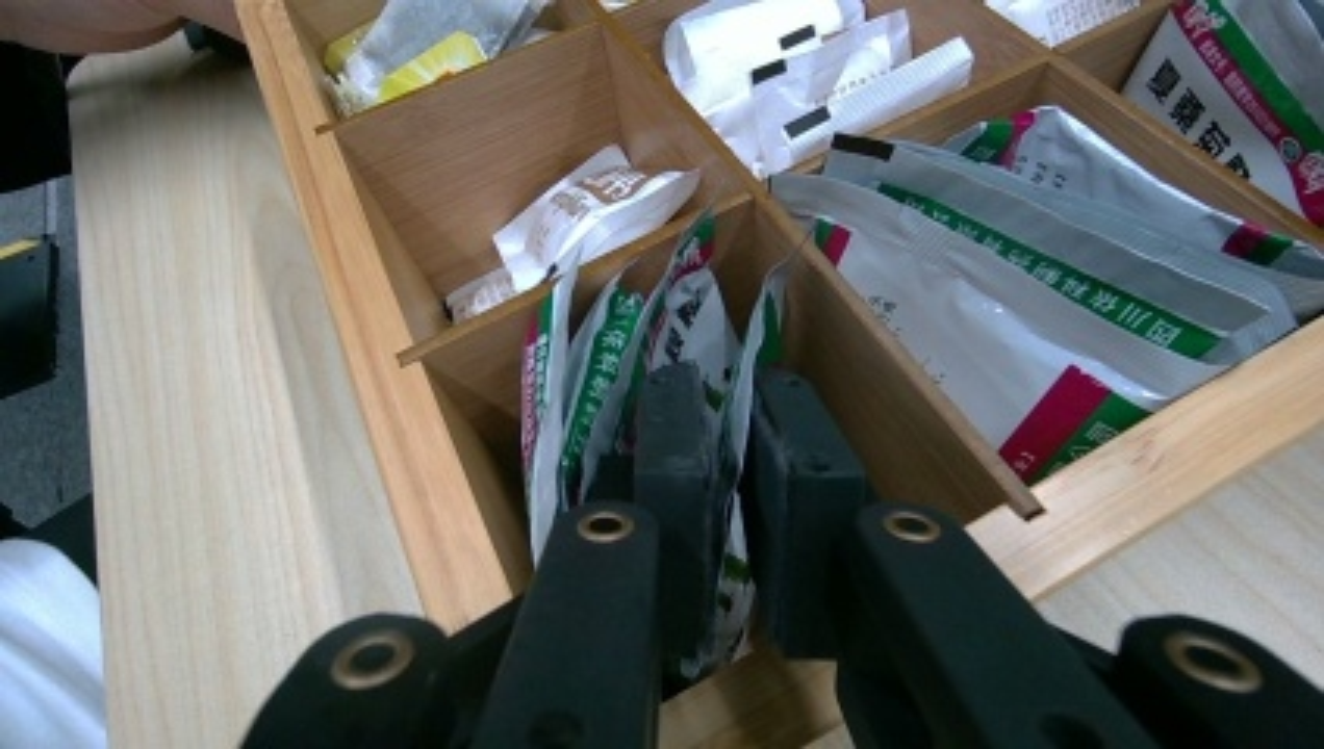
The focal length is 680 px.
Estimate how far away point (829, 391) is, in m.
0.130
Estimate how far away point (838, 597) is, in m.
0.072
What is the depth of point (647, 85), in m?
0.152
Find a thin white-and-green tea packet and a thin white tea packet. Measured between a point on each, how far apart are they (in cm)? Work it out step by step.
Thin white-and-green tea packet: pixel (1175, 298), depth ≈ 10.6 cm
Thin white tea packet: pixel (1053, 382), depth ≈ 11.0 cm
Offset across the image ≈ 2.2 cm
Depth offset = 11.0 - 10.6 = 0.4 cm
Total distance = √(offset across the image² + depth offset²) = √(2.2² + 0.4²) = 2.2 cm
